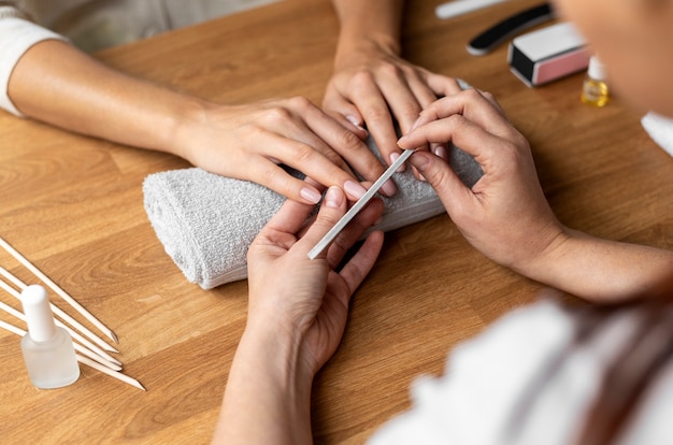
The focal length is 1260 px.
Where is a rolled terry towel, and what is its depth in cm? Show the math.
Pixel: (243, 212)
Edges: (156, 228), (482, 173)
Size in pixels = sqrt((482 - 156)^2 + (228 - 173)^2) = 331 px
Actual size: about 24.6 cm
Distance = focal length * actual size / size in pixels = 1260 * 24.6 / 331 = 93.6 cm
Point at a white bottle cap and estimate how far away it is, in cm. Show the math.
Pixel: (38, 313)
Edges: (31, 285), (44, 341)
Size in pixels = sqrt((44 - 31)^2 + (341 - 285)^2) = 57 px
Actual size: about 3.8 cm
Distance = focal length * actual size / size in pixels = 1260 * 3.8 / 57 = 84.0 cm
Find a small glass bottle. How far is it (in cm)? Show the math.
Pixel: (46, 343)
Edges: (30, 286), (59, 387)
Size in pixels = sqrt((59 - 30)^2 + (387 - 286)^2) = 105 px
Actual size: about 7.1 cm
Distance = focal length * actual size / size in pixels = 1260 * 7.1 / 105 = 85.2 cm
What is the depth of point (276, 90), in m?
1.11
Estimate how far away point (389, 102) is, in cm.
101.9
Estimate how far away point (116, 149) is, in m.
1.05
